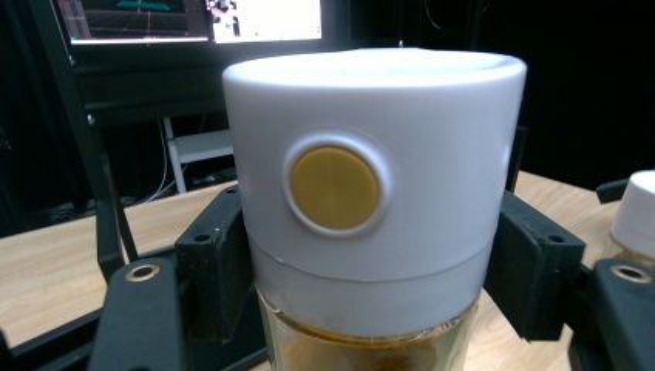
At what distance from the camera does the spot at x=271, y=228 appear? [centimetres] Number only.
6.7
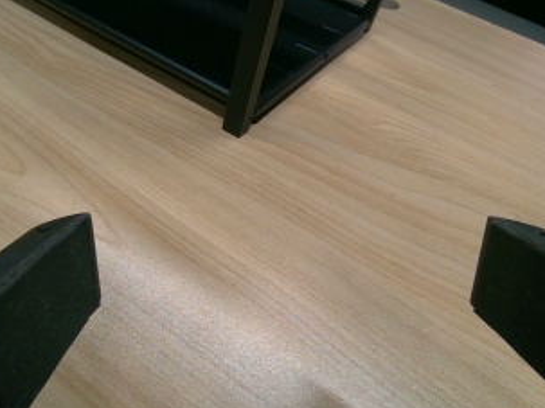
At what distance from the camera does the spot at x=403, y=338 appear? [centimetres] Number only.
15.9
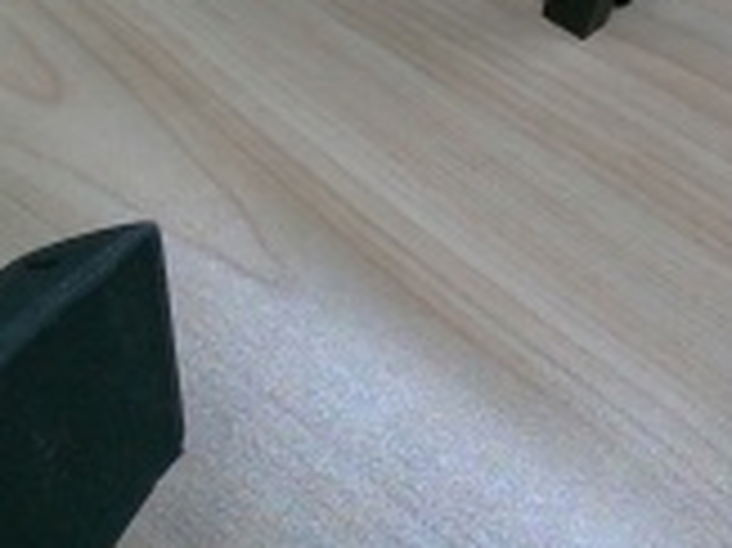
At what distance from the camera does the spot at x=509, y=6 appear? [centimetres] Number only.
21.7
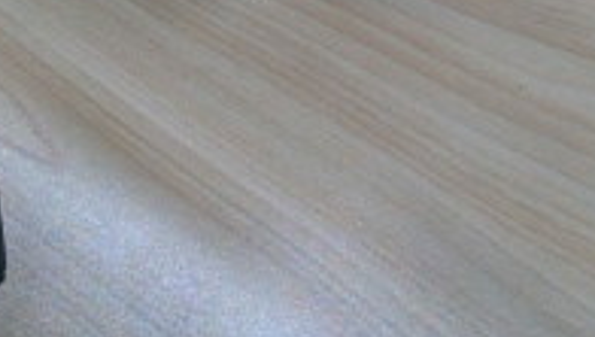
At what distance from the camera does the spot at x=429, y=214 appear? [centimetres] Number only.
17.4
